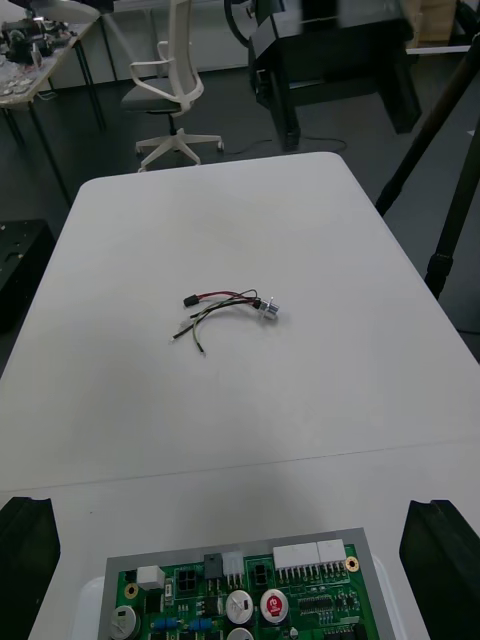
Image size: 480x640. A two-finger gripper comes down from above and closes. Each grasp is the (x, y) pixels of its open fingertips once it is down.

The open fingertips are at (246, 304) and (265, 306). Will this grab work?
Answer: No

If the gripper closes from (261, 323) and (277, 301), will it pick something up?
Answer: Yes

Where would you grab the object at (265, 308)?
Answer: [[250, 320], [270, 298]]

